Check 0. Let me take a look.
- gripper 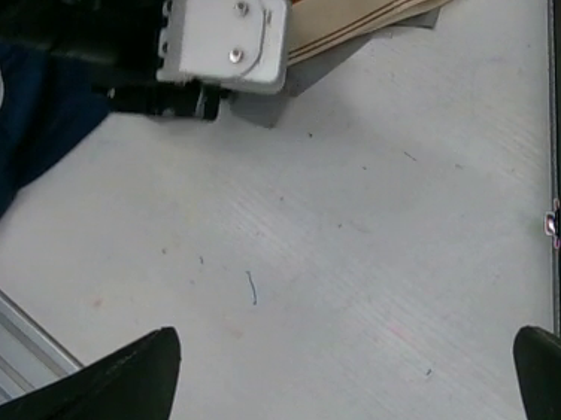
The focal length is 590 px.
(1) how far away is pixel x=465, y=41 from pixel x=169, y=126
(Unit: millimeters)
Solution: 222 millimeters
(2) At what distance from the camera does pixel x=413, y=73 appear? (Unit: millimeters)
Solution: 383 millimeters
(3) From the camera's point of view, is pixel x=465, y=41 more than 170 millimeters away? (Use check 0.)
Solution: yes
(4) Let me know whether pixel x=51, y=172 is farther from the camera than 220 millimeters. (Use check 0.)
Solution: yes
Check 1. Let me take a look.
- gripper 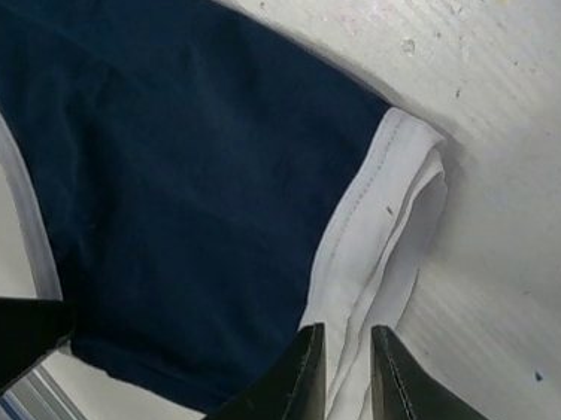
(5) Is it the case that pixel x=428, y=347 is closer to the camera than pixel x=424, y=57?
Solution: no
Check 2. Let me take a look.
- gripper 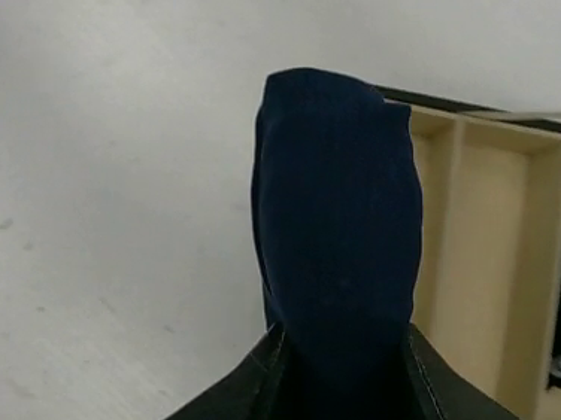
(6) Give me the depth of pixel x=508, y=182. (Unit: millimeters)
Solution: 300 millimeters
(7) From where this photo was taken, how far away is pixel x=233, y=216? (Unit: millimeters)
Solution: 310 millimeters
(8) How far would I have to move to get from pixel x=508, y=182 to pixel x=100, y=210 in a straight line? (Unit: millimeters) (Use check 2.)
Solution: 211 millimeters
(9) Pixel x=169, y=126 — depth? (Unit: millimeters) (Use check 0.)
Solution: 450 millimeters
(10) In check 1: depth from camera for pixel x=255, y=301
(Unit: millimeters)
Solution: 204 millimeters
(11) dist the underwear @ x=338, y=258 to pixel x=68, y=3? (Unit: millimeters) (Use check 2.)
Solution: 255 millimeters
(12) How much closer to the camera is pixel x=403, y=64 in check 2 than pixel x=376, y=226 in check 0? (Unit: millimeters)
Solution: 71 millimeters
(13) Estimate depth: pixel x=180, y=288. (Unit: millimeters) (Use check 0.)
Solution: 445 millimeters
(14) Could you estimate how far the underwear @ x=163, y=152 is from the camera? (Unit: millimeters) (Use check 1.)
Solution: 204 millimeters
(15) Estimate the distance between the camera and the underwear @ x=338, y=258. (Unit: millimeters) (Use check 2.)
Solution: 119 millimeters
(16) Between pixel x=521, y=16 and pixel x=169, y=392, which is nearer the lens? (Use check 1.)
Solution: pixel x=521, y=16
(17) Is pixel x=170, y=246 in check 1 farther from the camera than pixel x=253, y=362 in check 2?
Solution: yes
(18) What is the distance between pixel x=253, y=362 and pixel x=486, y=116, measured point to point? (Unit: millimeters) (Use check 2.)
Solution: 203 millimeters
